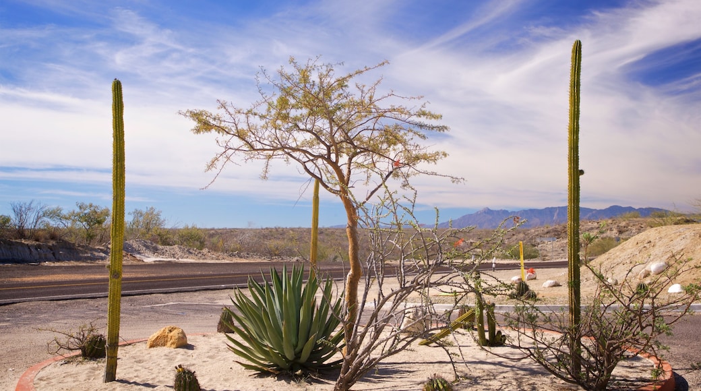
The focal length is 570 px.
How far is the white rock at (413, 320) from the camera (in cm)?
491.0
